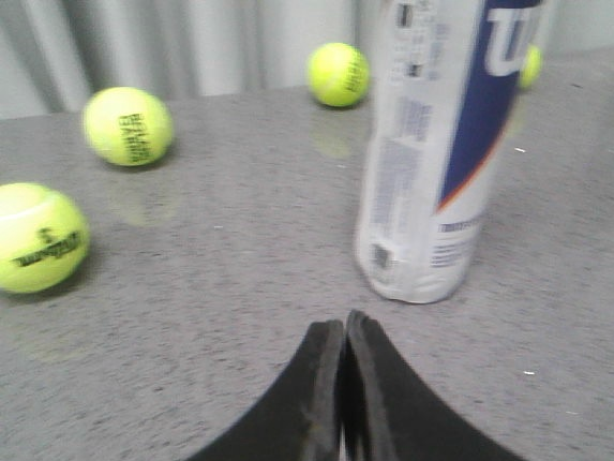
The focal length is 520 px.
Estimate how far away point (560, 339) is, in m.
0.320
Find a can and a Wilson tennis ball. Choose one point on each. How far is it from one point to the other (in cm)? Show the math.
Can: at (448, 61), depth ~ 23.4 cm
Wilson tennis ball: at (44, 227), depth ~ 31.0 cm
Offset across the image ~ 23.3 cm
Depth offset = 31.0 - 23.4 = 7.6 cm
Straight-line distance = sqrt(offset across the image**2 + depth offset**2) = sqrt(23.3**2 + 7.6**2) = 24.5 cm
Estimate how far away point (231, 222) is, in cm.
40.8
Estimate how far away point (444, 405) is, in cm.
8.1
